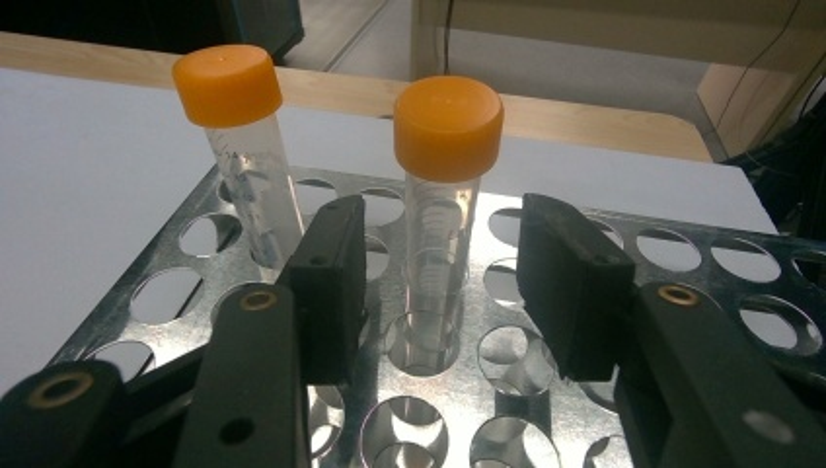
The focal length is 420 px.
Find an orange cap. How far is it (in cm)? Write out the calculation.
Position in the image: (225, 78)
Opposite edges: (181, 99), (273, 72)
Size in the image = √((273 - 181)² + (99 - 72)²) = 96 px
True size ≈ 2.0 cm
Depth = focal length × true size / size in the image = 420 × 2.0 / 96 = 8.8 cm
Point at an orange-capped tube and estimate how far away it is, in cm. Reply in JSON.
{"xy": [449, 116], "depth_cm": 7.6}
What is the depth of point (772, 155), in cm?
107.0
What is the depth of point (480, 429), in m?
0.091
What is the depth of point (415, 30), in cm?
141.0
